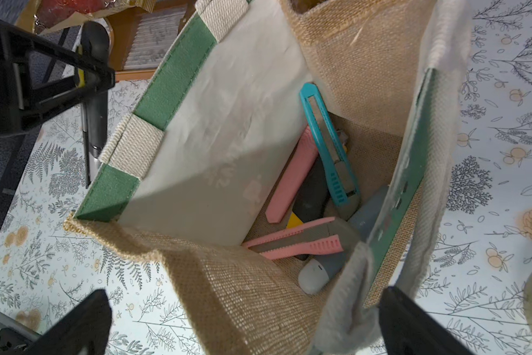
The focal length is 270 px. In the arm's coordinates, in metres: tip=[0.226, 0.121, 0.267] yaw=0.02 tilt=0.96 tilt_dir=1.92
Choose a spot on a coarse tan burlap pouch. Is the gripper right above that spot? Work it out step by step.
Coarse tan burlap pouch: at (250, 311)
Going straight down, the gripper lands at: (339, 288)
Offset right in the picture ~ -0.025 m
Offset up in the picture ~ -0.007 m
Picture right, in the arm's axes = (cos(yaw), sin(yaw)) = (cos(0.02), sin(0.02)) = (1.000, 0.020)
Picture up, in the arm's axes = (-sin(yaw), cos(yaw)) = (-0.020, 1.000)
Move = offset right * picture right + offset up * picture up = -0.025 * (1.000, 0.020) + (-0.007) * (-0.020, 1.000) = (-0.025, -0.007) m
Target = tip + move = (0.226, 0.121) + (-0.025, -0.007) = (0.201, 0.114) m
Length of the move = sqrt((-0.025)**2 + (-0.007)**2) = 0.026 m
Lined up (within 0.02 m)? 0.026 >= 0.02, so no
